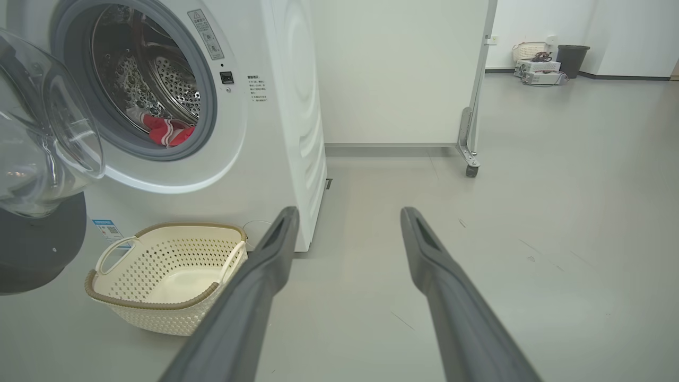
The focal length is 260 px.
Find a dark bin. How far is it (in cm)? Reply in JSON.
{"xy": [571, 52], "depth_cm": 226.4}
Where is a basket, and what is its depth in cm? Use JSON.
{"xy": [161, 287], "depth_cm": 64.6}
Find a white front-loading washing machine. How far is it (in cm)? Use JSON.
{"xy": [199, 64], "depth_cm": 46.0}
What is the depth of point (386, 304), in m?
0.615
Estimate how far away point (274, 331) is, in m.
0.567
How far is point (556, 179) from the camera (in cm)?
103.6
